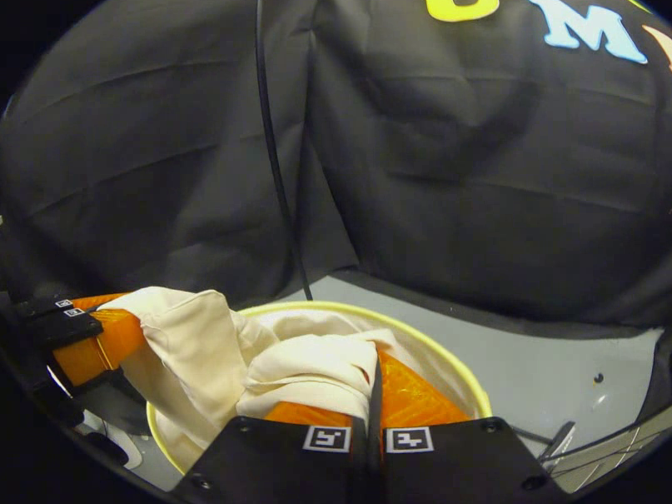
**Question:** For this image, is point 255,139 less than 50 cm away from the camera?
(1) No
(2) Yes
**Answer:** (1) No

